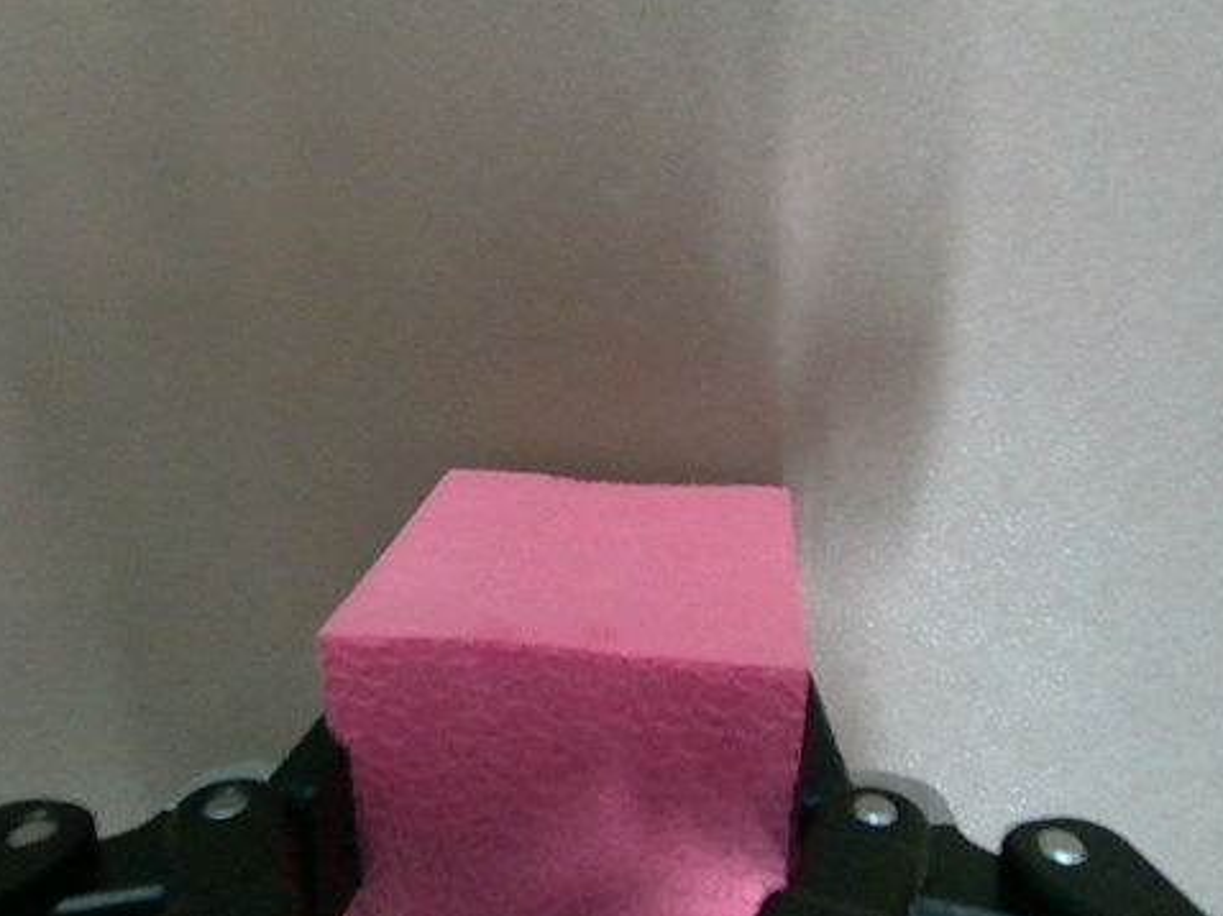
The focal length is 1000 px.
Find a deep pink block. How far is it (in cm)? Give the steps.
Location: (564, 669)
Edges: (331, 722), (802, 722)
Span in pixels = 802 − 331 = 471 px
True span ≈ 5.9 cm
Distance from the camera = focal length × true span / span in pixels = 1000 × 5.9 / 471 = 12.5 cm
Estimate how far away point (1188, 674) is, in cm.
17.2
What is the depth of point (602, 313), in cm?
17.4
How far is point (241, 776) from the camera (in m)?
0.119
